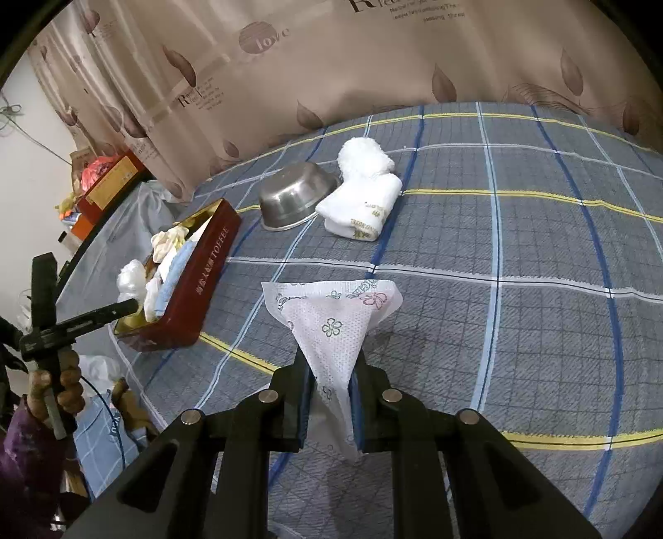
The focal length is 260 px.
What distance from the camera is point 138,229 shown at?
2.727 feet

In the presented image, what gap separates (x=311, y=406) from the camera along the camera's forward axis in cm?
9.0

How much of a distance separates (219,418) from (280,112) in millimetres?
582

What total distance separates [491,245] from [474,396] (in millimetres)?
123

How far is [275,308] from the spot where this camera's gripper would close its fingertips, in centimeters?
3.8

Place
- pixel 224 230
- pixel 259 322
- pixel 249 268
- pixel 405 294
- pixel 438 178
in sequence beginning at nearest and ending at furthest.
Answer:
1. pixel 405 294
2. pixel 259 322
3. pixel 438 178
4. pixel 249 268
5. pixel 224 230

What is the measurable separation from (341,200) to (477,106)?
333 millimetres

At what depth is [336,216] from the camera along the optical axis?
0.235m

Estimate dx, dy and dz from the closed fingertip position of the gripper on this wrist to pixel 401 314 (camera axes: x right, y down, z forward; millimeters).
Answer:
(50, -13, 47)

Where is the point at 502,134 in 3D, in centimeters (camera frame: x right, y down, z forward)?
(24.7, -20.9, 25.7)

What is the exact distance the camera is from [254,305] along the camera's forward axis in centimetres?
25.2

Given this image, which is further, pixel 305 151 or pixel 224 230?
pixel 305 151

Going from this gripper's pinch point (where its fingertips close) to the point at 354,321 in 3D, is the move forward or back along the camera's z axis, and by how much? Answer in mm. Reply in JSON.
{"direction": "back", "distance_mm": 22}

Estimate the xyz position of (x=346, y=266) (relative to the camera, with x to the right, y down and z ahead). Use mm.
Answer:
(15, -13, 229)

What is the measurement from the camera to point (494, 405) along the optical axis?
0.111m

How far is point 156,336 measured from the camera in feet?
0.820

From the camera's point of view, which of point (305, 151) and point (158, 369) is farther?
point (305, 151)

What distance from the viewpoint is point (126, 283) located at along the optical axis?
254 mm

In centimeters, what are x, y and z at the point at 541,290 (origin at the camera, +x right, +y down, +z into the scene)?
(15.0, 0.6, 13.5)

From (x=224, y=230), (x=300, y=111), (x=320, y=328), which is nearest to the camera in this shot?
(x=320, y=328)

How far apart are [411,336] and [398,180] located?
0.156 metres

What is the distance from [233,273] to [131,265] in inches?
5.96

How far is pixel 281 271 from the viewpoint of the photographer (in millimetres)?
266

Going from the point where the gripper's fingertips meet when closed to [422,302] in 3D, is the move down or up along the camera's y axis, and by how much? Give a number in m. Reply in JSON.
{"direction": "up", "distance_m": 0.022}

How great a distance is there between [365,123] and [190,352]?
473 millimetres

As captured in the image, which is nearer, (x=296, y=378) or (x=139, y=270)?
(x=296, y=378)

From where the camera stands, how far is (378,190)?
23.6 cm
